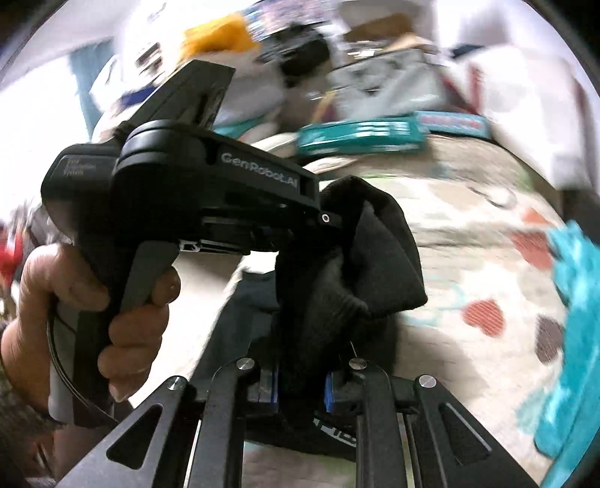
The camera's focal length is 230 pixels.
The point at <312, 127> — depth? About 585 millimetres
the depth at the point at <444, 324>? About 223 millimetres
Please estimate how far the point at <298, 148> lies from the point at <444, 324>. About 529 millimetres
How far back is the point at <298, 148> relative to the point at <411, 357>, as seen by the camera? About 354 millimetres
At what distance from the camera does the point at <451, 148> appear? About 436 millimetres
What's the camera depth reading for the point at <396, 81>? About 533 millimetres
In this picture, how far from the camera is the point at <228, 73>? About 89 millimetres
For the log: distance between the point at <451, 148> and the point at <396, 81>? About 323 millimetres
